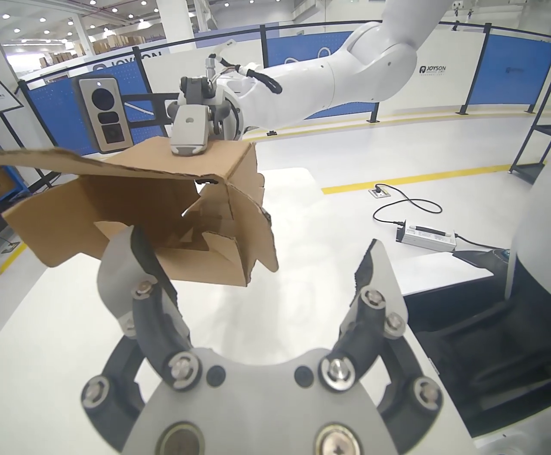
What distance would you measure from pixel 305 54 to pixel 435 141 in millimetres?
1800

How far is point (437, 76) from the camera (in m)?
2.54

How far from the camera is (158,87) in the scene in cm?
237.6

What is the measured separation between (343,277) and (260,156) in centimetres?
227.9

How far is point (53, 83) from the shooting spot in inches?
85.85

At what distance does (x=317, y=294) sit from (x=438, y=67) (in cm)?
383.0

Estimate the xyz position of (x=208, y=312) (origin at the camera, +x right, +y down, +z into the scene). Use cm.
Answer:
(-7.7, 11.5, 29.2)

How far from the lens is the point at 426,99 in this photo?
278.2cm

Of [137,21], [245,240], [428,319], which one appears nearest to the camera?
[245,240]

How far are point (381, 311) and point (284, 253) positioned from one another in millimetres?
294

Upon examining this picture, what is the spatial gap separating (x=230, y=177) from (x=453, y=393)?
715mm

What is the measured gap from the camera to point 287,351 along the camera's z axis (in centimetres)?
24.4

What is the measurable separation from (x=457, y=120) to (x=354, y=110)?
4.606 feet

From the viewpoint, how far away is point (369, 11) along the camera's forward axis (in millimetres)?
3435

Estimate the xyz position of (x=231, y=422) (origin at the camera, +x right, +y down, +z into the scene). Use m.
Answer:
(-0.008, 0.048, 0.049)

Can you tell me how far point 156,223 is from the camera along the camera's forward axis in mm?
163

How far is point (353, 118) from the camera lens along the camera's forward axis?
3055 mm

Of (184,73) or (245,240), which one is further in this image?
(184,73)

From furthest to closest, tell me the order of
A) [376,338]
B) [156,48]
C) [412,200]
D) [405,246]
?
[156,48], [412,200], [405,246], [376,338]

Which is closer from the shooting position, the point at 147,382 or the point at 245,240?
the point at 245,240

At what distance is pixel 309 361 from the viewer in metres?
0.06

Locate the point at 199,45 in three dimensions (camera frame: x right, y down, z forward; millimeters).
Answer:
(-738, -2136, 2252)

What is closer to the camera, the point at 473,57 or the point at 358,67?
the point at 358,67
